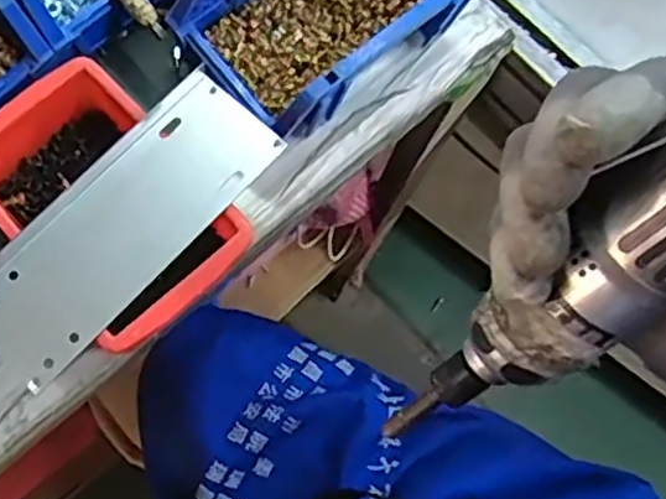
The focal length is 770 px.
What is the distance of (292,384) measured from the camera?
58.1 cm

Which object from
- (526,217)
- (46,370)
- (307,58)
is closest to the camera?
(526,217)

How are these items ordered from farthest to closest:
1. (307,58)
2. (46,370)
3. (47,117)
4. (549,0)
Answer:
(549,0) → (307,58) → (47,117) → (46,370)

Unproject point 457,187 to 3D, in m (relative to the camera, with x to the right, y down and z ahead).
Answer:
(0.164, -0.085, 1.087)

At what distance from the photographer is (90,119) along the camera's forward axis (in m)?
0.446

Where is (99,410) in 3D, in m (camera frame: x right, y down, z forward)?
(-0.194, 0.134, 0.623)

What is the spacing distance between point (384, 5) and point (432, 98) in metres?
0.065

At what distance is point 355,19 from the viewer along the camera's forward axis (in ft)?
1.532

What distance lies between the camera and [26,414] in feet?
1.333

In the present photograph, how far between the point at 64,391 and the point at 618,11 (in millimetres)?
436

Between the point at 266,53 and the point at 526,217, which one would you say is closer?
the point at 526,217

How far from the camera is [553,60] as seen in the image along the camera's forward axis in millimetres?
539

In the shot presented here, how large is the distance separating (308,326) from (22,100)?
866 millimetres

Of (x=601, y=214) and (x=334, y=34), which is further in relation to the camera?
(x=334, y=34)

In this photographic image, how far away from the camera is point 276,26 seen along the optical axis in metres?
0.462

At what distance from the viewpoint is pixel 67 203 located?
39.2cm

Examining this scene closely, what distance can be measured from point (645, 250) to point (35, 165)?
1.077ft

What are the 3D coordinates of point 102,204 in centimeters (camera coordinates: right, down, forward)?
(-12.3, -2.3, 39.5)

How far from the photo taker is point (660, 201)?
0.847ft

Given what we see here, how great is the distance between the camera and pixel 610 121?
0.783 feet

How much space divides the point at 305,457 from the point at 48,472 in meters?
0.304

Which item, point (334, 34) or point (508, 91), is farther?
point (508, 91)

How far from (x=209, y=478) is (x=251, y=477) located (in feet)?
0.107
